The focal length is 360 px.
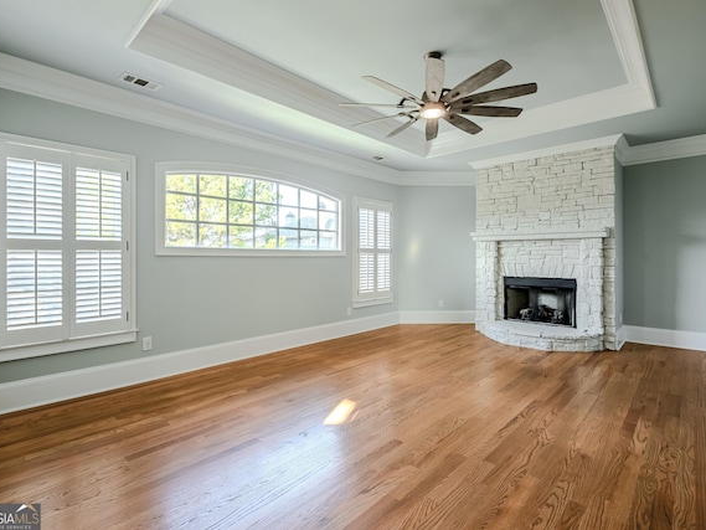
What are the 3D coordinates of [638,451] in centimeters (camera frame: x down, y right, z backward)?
(124, 190, -238)

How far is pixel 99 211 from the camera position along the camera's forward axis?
348 centimetres

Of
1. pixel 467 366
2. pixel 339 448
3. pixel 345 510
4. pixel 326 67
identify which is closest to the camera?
pixel 345 510

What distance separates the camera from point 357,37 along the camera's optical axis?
304 cm

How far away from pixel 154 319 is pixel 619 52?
5035 mm

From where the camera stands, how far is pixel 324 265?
5672mm

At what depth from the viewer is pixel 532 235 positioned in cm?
545

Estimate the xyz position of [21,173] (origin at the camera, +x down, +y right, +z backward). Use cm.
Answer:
(-77, -279, -309)

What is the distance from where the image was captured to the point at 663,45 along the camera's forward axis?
9.32 feet

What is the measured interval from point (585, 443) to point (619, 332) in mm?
3546

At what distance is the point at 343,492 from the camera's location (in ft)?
6.52

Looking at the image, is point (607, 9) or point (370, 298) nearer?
point (607, 9)

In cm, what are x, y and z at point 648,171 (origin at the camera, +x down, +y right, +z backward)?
(-138, 440, -532)

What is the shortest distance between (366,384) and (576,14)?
3.61 m

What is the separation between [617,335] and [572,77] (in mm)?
3524

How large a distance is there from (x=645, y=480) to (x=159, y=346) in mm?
4193

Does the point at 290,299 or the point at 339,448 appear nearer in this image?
the point at 339,448

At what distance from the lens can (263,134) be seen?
15.3 feet

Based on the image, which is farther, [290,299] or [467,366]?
[290,299]

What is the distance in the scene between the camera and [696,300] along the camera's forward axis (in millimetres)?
4971

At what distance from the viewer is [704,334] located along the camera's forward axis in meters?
4.92

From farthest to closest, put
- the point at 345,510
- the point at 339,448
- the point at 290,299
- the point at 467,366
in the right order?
the point at 290,299 > the point at 467,366 > the point at 339,448 > the point at 345,510

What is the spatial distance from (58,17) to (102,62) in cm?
54
